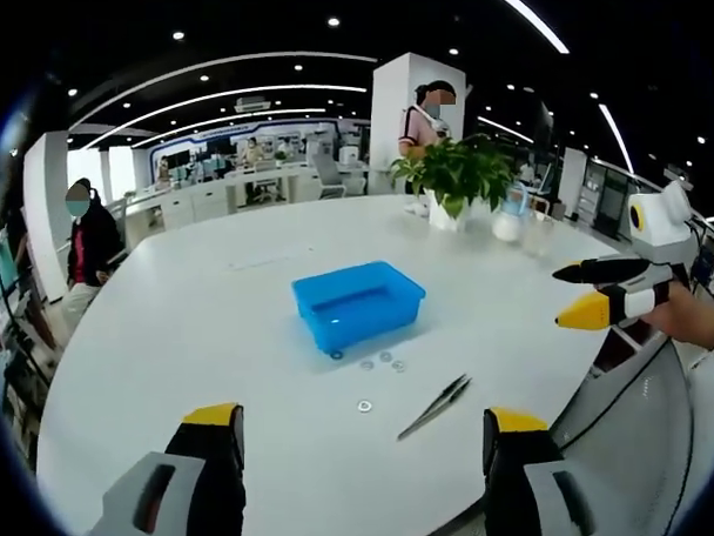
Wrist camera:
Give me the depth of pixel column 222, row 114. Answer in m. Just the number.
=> 3.784
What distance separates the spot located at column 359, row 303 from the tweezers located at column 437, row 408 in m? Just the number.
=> 0.216
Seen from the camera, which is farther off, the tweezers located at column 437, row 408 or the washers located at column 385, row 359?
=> washers
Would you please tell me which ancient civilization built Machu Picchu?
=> Machu Picchu was built by the Inca civilization.
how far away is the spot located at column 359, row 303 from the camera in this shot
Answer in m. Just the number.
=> 0.409
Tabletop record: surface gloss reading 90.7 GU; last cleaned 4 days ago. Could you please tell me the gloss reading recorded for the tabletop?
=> 90.7 GU
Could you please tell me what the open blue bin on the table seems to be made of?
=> It seems to be made of plastic.
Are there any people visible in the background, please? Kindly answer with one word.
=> Yes
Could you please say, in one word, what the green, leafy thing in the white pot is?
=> Plant
